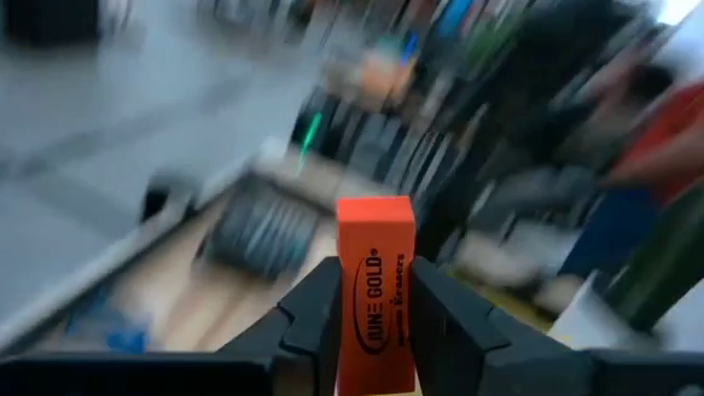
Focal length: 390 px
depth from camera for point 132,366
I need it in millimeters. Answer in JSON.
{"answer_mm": 34}
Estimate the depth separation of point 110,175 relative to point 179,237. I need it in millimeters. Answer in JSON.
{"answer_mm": 1465}
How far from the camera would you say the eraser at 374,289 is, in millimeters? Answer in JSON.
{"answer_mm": 99}
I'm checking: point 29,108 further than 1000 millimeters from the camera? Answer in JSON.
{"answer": true}
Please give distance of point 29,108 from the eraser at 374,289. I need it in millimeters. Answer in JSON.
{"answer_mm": 2988}
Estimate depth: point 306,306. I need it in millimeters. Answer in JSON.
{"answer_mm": 74}
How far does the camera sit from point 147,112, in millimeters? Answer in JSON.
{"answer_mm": 2738}
